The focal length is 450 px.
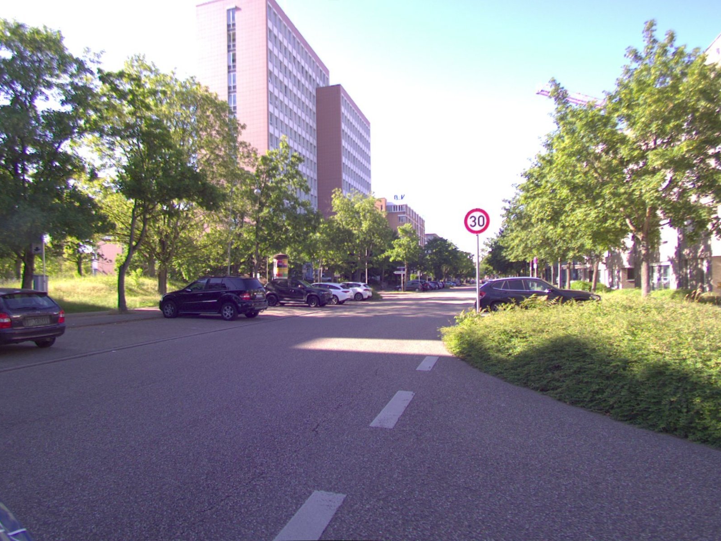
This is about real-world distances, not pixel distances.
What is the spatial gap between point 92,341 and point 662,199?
60.4ft

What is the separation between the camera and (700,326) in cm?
617

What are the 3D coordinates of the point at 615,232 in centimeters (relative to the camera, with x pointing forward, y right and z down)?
(2186, 1199, -175)

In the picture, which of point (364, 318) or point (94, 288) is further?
point (94, 288)

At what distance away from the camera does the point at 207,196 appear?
18909mm

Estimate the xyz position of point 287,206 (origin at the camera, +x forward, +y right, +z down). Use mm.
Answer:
(32486, -5331, -4509)

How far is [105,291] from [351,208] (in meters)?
20.6

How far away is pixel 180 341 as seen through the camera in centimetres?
1231

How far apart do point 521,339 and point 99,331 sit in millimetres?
12591

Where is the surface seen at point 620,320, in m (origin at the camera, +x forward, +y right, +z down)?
(7.76, 4.33, 0.81)

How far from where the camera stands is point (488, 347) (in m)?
7.99

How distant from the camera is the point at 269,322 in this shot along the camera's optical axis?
60.0 feet

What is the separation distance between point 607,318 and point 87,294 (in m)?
27.7

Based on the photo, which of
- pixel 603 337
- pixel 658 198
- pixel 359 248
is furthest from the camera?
pixel 359 248

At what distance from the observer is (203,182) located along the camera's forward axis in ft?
60.3

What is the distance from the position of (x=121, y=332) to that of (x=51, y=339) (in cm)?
391

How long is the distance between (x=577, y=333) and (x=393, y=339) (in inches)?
211

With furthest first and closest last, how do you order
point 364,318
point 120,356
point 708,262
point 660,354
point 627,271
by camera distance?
point 627,271, point 708,262, point 364,318, point 120,356, point 660,354

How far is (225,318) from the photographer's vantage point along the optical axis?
690 inches

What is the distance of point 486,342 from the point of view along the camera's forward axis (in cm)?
854

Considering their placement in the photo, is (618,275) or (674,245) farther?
(618,275)

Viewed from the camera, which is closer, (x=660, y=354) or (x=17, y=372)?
(x=660, y=354)

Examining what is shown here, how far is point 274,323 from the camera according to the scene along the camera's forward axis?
58.7 ft
